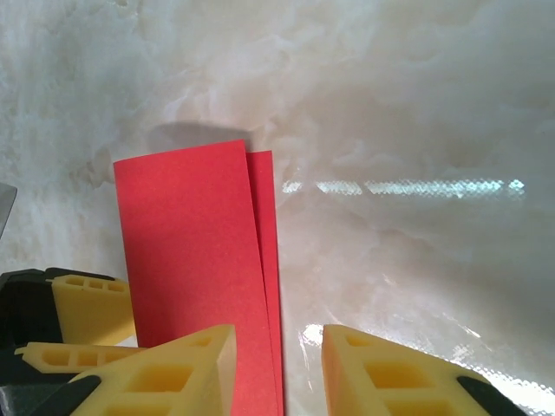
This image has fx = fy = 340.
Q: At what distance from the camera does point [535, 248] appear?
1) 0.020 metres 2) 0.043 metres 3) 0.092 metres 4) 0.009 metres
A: 3
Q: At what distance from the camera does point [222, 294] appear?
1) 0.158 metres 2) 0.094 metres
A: 1
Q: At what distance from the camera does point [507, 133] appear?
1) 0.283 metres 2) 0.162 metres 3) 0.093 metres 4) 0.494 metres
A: 3
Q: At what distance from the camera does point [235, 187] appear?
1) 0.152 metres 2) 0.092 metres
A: 1
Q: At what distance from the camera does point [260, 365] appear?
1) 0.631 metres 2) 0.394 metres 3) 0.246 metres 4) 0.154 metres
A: 4
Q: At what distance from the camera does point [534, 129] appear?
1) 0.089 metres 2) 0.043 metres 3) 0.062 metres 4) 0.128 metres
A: 1
